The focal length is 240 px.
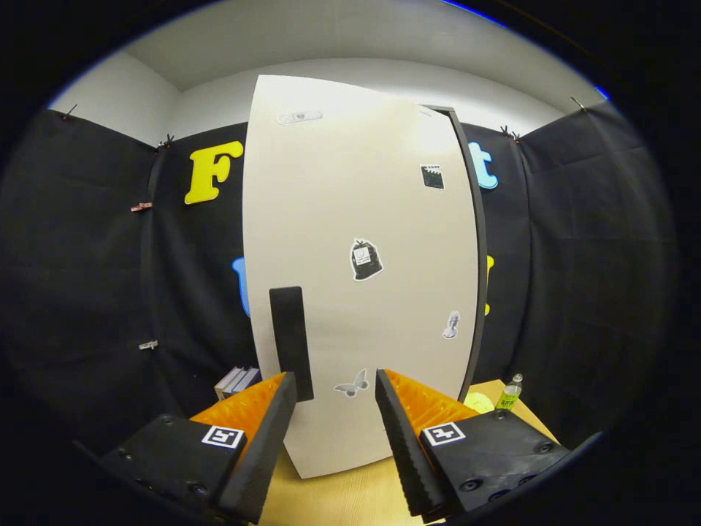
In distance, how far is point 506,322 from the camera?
36.54 inches

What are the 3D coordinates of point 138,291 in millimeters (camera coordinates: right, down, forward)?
(-861, 121, 685)

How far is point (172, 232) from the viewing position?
0.744 meters

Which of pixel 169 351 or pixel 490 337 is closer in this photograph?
pixel 169 351

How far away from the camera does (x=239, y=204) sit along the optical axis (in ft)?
2.507

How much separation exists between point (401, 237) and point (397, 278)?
0.059m

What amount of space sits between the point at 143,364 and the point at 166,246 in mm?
591

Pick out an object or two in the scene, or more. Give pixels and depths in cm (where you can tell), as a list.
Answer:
- shoe cabinet door (366, 219)
- green label (509, 394): 48.8 cm
- wooden table (336, 497)
- black vertical handle (290, 342)

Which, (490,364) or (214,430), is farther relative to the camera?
(490,364)

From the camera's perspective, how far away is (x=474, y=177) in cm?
34.5

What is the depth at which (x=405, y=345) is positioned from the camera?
11.93 inches

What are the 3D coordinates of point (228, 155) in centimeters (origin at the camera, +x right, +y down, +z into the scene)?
(-45.8, -48.2, 75.2)

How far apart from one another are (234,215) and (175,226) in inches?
10.77

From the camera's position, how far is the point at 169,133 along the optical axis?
2.451ft

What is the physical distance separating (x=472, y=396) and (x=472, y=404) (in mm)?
42

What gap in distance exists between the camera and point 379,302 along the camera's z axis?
28.8 centimetres

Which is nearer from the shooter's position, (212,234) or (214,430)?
(214,430)

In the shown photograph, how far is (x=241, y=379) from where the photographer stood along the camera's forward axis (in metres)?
0.516
